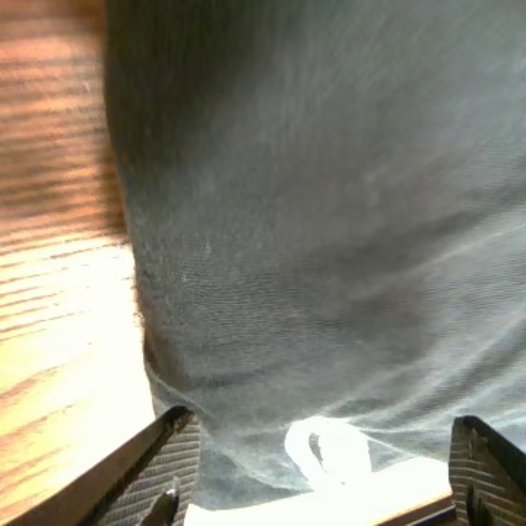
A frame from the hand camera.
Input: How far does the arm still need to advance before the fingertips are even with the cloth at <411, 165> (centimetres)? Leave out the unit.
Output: 3.3
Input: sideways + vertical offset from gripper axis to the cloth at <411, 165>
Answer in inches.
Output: right 0.8, up 1.8
